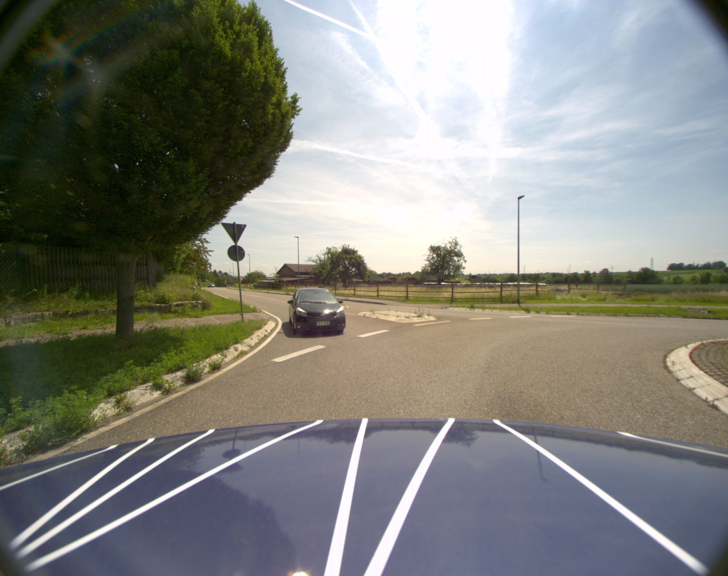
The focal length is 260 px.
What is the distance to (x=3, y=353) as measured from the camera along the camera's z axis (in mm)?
5519

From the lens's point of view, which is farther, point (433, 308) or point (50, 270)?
point (433, 308)

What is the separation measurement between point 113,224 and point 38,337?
6.23 meters

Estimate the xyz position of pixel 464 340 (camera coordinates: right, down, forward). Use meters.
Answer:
(3.11, 1.56, 8.07)

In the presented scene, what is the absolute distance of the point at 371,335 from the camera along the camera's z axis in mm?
8857

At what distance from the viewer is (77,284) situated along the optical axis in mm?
11168

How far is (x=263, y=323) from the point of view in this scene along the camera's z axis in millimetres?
10039

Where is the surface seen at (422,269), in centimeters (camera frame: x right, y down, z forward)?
(898, -339, 4045)

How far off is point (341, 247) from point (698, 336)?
42.0 m

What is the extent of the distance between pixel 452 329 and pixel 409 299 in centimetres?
1293

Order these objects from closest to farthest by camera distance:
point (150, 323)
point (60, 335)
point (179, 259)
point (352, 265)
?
point (60, 335) → point (150, 323) → point (179, 259) → point (352, 265)

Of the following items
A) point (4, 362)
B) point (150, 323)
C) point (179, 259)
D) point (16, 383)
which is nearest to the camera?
point (16, 383)

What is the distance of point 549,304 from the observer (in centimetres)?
1970

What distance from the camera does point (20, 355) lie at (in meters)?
5.56

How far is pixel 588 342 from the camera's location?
7956 mm

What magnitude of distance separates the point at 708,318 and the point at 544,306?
7327 millimetres

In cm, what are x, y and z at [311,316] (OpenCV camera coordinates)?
(-167, 79, 785)

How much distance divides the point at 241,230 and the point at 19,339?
6.80 m

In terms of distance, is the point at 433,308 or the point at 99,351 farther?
the point at 433,308

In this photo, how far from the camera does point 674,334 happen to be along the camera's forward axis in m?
9.68

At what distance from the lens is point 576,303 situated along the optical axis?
19811 mm

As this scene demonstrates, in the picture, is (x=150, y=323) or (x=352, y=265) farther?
(x=352, y=265)

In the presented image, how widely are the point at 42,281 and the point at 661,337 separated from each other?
2376 centimetres
